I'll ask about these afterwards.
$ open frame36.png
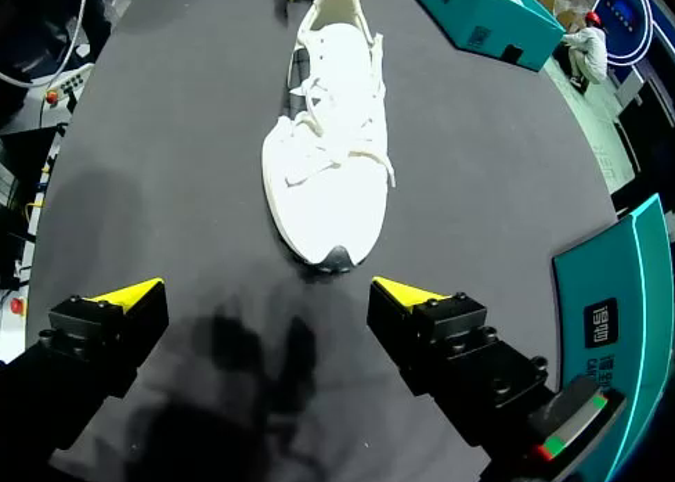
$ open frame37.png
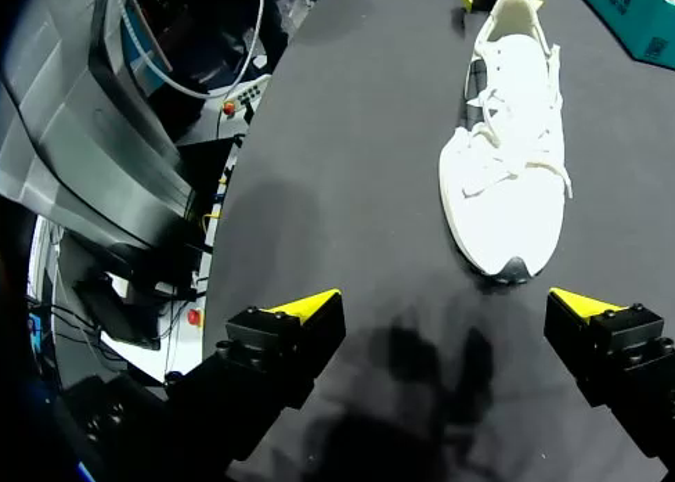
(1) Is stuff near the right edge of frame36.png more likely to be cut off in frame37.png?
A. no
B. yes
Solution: B
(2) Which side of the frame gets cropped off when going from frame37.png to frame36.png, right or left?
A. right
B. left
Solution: B
